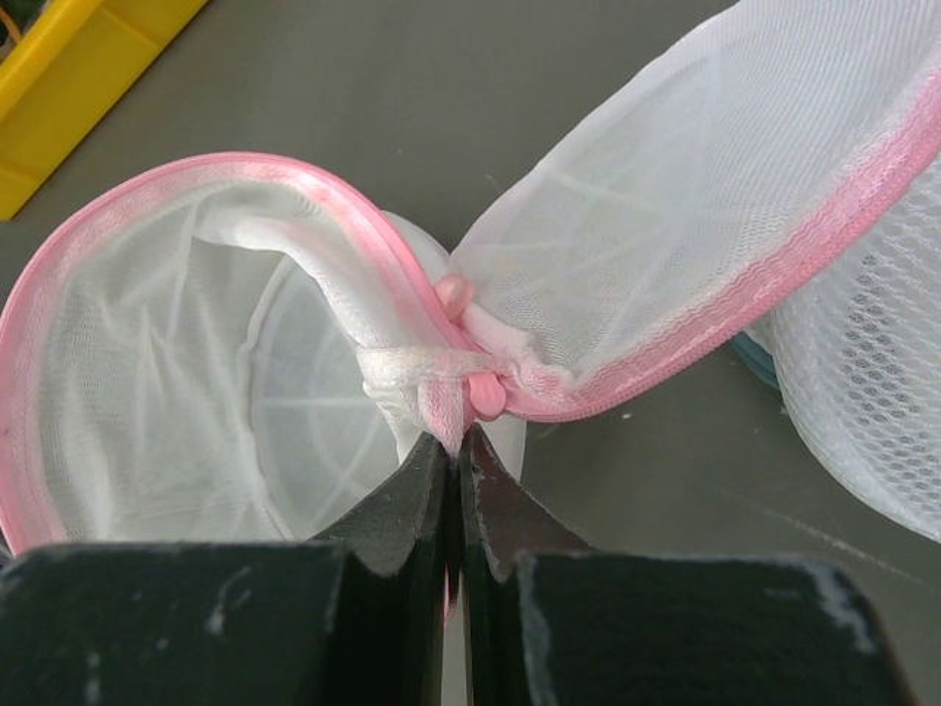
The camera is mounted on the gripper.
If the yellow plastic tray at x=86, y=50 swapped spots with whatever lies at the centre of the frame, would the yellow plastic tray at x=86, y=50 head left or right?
Right
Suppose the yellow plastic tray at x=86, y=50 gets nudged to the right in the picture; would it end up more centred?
Yes
